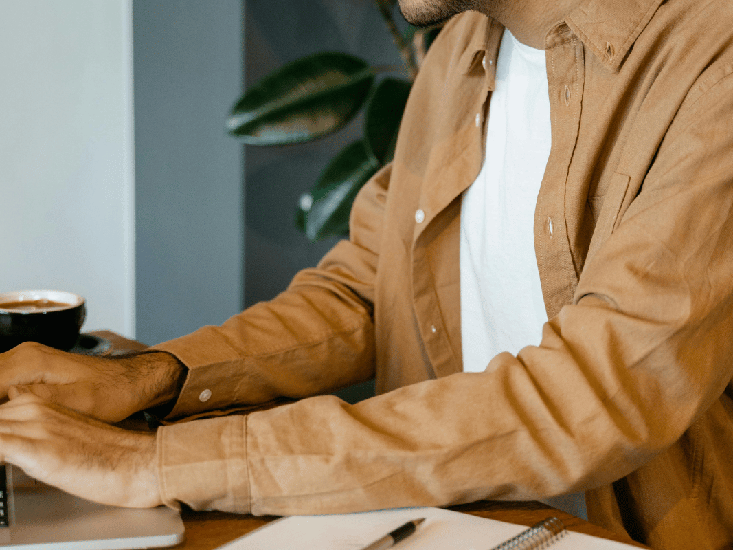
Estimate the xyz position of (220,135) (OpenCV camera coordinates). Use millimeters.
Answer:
(-411, -391, 2037)

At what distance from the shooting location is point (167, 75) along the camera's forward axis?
2.18m

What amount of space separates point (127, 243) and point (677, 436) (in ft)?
7.11

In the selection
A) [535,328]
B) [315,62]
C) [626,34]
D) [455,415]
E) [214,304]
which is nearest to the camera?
[455,415]

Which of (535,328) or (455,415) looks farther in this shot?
(535,328)

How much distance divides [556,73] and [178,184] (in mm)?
1582

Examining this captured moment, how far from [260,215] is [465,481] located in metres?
1.52

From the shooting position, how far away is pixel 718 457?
77 centimetres

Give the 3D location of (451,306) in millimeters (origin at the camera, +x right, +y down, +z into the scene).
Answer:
(123, 45, 1054)

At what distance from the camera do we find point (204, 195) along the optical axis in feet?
6.89

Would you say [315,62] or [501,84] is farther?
[315,62]

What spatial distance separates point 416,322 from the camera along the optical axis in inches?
41.5

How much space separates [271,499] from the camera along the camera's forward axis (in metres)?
0.56

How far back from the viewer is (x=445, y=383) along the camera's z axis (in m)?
0.61

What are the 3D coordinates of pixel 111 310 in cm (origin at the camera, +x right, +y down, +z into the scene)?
(-88, 12, 249)

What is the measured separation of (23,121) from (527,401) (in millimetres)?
2128

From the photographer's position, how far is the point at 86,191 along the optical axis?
2388 millimetres

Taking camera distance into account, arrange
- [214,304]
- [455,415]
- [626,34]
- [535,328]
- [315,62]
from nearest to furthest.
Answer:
1. [455,415]
2. [626,34]
3. [535,328]
4. [315,62]
5. [214,304]

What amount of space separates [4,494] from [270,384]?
37 cm

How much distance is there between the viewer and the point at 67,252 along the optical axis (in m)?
2.40

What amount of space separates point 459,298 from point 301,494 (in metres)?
0.54

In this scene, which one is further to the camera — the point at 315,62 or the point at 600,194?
the point at 315,62

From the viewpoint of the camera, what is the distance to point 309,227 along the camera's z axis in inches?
71.1
